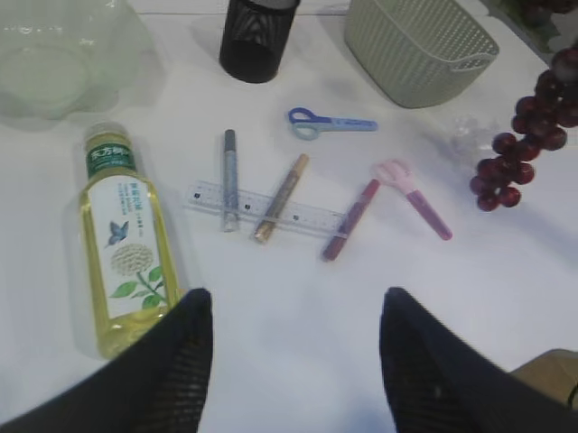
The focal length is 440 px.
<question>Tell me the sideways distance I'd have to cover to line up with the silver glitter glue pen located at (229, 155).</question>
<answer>Just about 68 mm to the left.</answer>
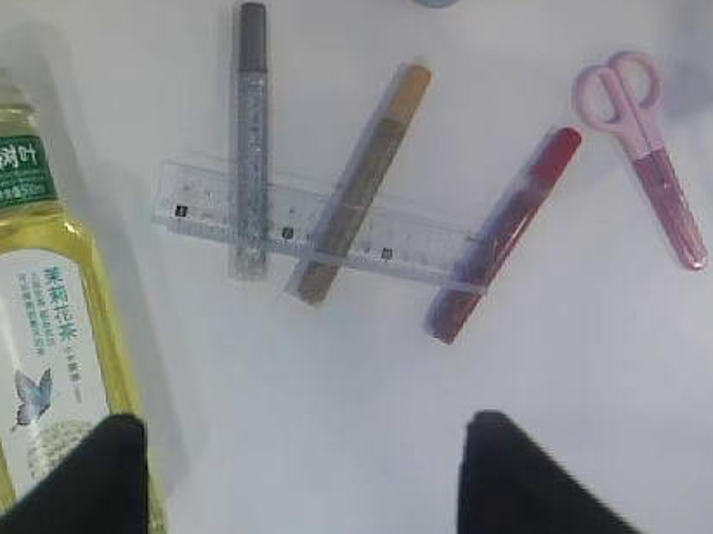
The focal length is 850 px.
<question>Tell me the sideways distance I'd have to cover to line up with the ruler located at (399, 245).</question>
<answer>Just about 49 mm to the right.</answer>
